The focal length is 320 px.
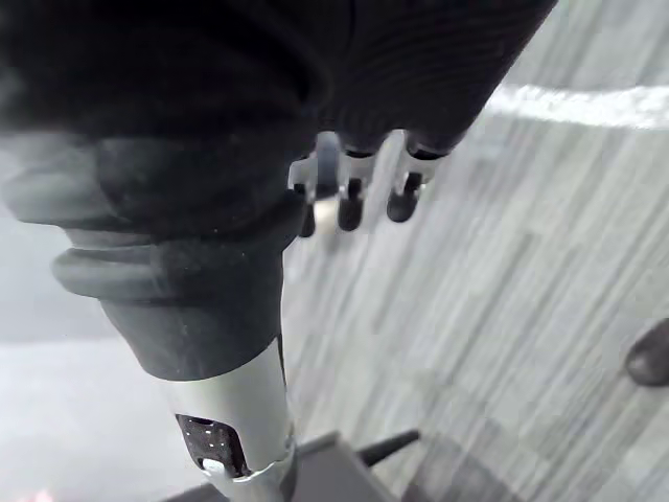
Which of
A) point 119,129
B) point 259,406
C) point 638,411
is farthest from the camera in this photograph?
point 638,411

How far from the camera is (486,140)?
2.082ft

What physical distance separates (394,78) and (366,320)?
0.815 meters

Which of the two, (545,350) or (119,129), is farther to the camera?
(545,350)

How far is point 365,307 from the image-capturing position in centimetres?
86.3

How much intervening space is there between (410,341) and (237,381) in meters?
0.739

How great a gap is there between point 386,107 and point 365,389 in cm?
86.8

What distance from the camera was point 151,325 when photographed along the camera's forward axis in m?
0.062

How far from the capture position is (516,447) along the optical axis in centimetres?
58.7

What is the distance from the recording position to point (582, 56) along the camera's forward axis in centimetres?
52.0

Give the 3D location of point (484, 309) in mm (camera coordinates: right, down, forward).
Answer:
(309, 90, 635)

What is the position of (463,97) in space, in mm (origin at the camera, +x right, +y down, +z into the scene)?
(35, -43, 82)

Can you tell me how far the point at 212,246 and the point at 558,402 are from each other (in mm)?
677

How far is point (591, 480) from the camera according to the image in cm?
50.5

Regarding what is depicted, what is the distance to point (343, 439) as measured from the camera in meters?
0.572

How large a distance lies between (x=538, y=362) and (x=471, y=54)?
640 mm

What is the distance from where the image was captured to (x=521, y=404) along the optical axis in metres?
0.583

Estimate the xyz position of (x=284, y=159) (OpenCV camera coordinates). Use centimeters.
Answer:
(-0.8, -2.0, 6.2)

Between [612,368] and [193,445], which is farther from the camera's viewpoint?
[612,368]

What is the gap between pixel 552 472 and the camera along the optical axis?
545mm

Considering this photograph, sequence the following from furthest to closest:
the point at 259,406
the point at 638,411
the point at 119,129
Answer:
the point at 638,411
the point at 259,406
the point at 119,129

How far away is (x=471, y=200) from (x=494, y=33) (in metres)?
0.650

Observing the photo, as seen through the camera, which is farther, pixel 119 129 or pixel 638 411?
pixel 638 411
